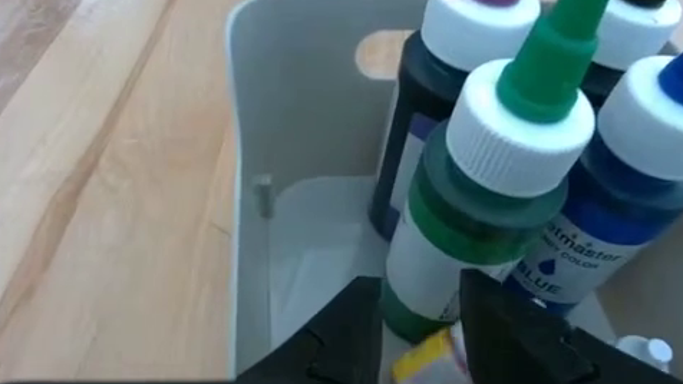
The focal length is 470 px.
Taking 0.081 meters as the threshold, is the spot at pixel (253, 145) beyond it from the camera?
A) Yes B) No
A

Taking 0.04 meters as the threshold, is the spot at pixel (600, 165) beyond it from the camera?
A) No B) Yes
B

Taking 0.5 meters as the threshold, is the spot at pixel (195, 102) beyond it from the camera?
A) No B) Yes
A

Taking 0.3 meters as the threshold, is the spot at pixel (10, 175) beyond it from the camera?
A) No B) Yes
A

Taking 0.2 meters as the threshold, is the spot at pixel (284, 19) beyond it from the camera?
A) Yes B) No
B

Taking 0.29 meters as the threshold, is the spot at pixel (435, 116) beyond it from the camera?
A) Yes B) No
B

